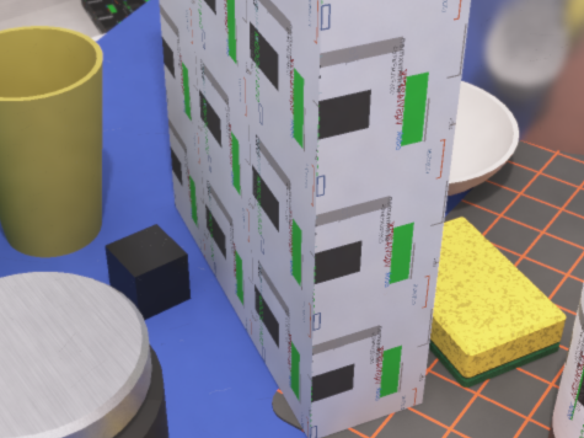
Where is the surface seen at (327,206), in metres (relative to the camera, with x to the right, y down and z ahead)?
(0.013, -0.005, 0.386)

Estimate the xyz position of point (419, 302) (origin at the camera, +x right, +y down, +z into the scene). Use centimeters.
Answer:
(5.4, 3.5, 43.9)

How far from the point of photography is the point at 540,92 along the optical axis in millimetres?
630

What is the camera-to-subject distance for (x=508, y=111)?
626 millimetres

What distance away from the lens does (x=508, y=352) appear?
1.602ft

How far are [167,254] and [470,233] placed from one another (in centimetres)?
15.7

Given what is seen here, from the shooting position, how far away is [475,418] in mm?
475

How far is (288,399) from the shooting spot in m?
0.479

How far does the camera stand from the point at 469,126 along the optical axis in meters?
0.646

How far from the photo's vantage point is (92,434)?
0.299 metres

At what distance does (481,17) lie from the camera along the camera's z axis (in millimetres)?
637

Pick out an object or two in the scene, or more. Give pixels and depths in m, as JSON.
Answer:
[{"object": "jar", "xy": [37, 406], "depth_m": 0.298}, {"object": "sponge", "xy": [487, 310], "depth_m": 0.497}, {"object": "cup", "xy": [36, 133], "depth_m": 0.507}]
